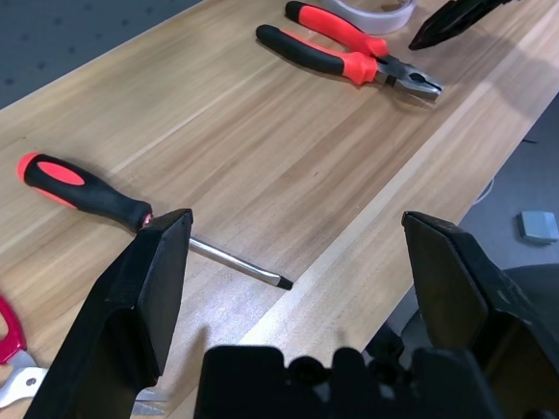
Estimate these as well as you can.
Is the distance from the camera to point x=56, y=244 greater than the distance to point x=438, y=24? -> no
Find the depth of point x=521, y=34. [inches] Answer in a sentence. -> The z-distance from the camera to point x=521, y=34 is 14.0 inches.
Do you think point x=425, y=87 or point x=497, y=240 is closer to the camera? Answer in a sentence. -> Of point x=425, y=87 and point x=497, y=240, the shallower in depth is point x=425, y=87.
